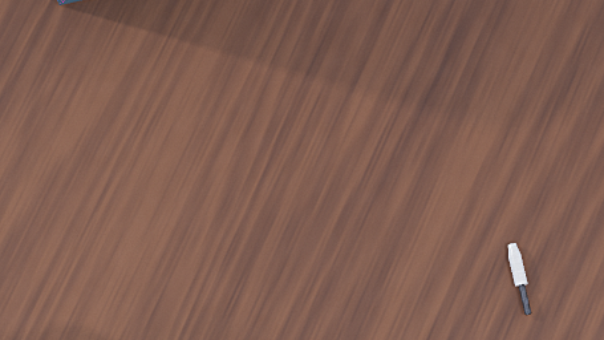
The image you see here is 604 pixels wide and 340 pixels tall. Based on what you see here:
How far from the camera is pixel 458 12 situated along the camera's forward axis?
3.010ft

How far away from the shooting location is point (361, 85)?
904mm

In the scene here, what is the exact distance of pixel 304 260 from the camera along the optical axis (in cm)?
87.4

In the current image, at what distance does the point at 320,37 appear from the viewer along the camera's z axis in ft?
2.991

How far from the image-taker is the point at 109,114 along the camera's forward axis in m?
0.896

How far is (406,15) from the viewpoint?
0.917m

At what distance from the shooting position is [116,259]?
2.862 ft
